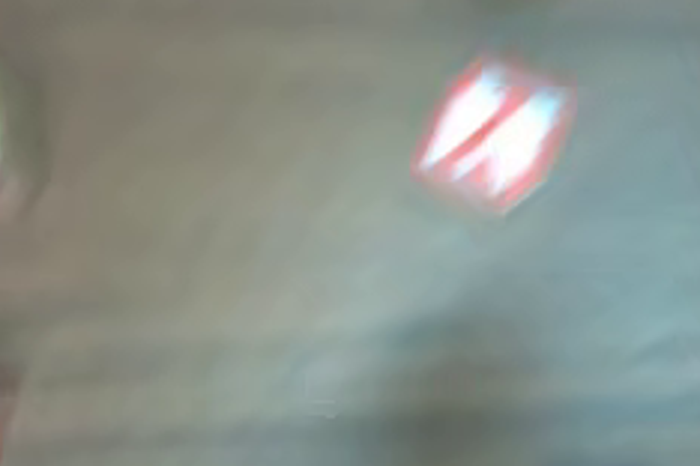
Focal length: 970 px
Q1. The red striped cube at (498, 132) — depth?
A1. 9.9 inches

